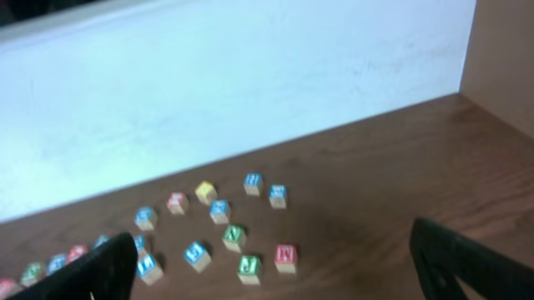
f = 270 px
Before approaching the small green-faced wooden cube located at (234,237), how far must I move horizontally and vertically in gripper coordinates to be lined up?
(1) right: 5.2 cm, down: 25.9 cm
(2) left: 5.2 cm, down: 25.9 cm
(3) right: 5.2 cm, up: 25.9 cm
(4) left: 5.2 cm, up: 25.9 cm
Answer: (2) left: 5.2 cm, down: 25.9 cm
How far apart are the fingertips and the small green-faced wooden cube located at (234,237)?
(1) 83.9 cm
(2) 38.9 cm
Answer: (2) 38.9 cm
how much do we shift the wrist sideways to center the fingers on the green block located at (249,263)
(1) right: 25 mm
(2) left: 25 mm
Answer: (2) left: 25 mm
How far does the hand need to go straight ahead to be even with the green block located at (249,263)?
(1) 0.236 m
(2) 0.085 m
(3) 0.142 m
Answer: (1) 0.236 m
